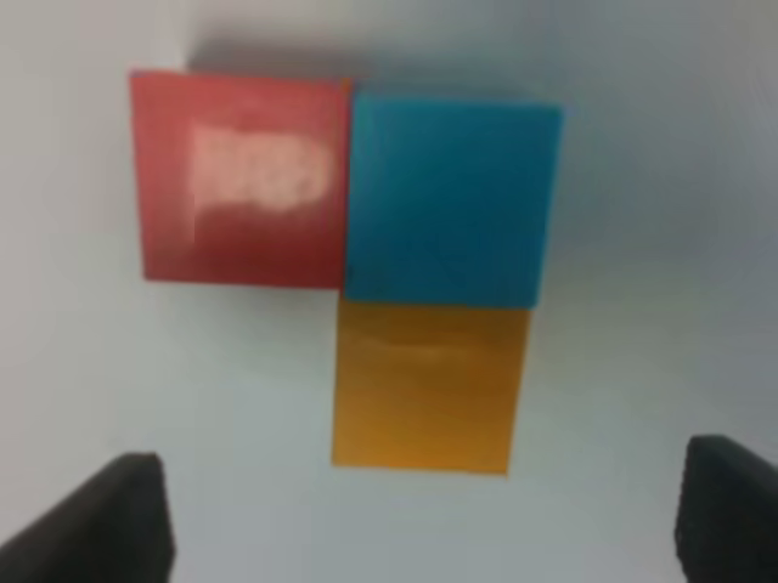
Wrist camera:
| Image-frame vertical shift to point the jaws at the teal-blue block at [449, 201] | up |
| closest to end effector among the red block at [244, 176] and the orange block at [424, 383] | orange block |
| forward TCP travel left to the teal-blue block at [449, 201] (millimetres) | 37 |
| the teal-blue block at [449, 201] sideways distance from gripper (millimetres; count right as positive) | +7 |
